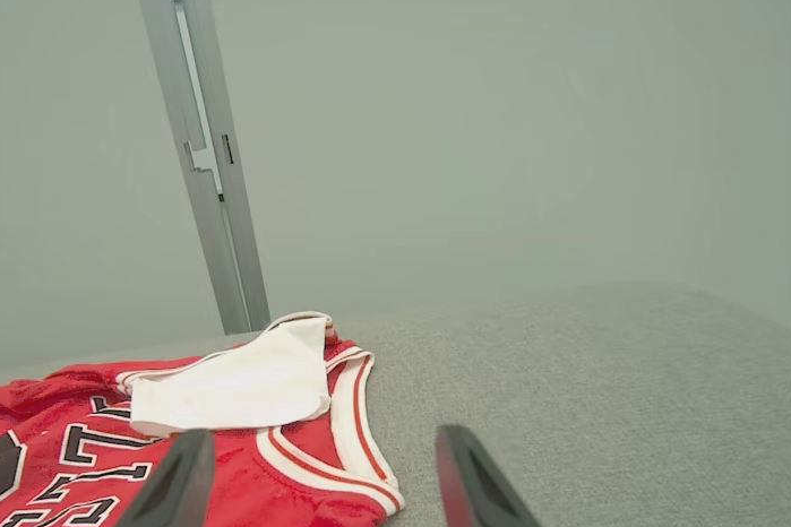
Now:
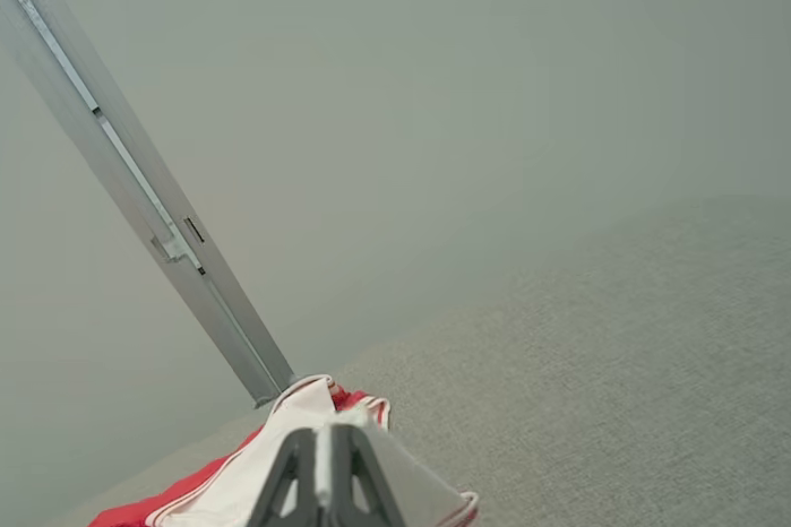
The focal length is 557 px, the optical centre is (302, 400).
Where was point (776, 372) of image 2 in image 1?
[710, 432]
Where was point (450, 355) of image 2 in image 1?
[439, 340]
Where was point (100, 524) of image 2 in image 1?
[65, 370]
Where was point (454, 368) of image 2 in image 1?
[440, 350]
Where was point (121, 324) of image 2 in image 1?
[124, 212]
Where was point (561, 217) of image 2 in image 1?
[558, 268]
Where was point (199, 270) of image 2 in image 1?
[219, 196]
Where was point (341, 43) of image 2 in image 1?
[431, 29]
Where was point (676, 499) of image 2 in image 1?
[604, 500]
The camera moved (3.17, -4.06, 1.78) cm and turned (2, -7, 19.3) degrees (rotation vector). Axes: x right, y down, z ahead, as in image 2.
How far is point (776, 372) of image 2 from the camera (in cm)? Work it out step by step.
In image 1: (710, 432)
Lens distortion: too large to triangulate
Estimated depth: about 25.8 cm
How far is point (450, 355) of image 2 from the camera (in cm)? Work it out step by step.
In image 1: (439, 340)
Lens distortion: small
With the camera's turn undone = (439, 340) rotated by (-2, 7, -19.3) degrees = (486, 303)
Shift in y = 303 - 355 = -52 px
Pixels from centre = 303 - 400 = -97 px
Depth = (focal length * move down - pixels from centre * move ahead) / shift = (557 * (-4.06) - (-97) * 1.78) / (-52) = (-2261.42 - (-172.66)) / (-52) = -2088.76 / (-52) = 40.2 cm
